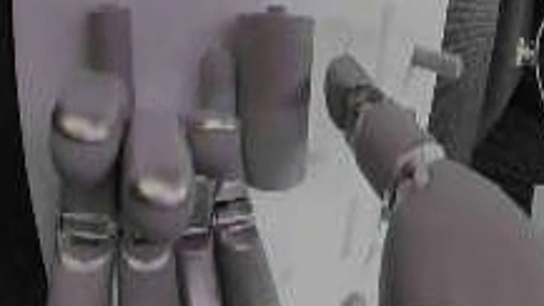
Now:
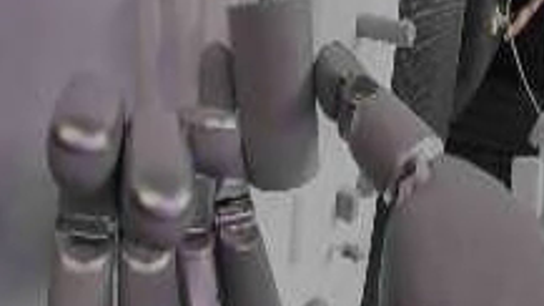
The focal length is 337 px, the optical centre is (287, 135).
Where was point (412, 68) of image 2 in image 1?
[448, 97]
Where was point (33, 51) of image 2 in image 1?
[193, 49]
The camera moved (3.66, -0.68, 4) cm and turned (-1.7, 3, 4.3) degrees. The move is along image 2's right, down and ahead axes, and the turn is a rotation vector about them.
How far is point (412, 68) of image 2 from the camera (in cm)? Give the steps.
In image 1: (448, 97)
Lens distortion: too large to triangulate
Estimated depth ≈ 39.5 cm
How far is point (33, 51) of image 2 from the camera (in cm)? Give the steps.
In image 1: (193, 49)
Lens distortion: too large to triangulate
Estimated depth ≈ 9.2 cm
